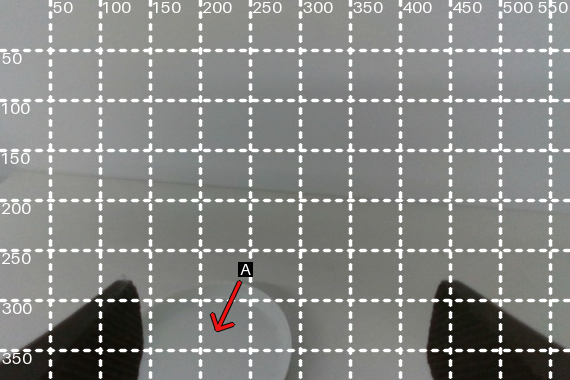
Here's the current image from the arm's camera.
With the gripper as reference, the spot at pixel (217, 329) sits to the left.
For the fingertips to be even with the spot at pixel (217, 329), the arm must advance 332 mm.
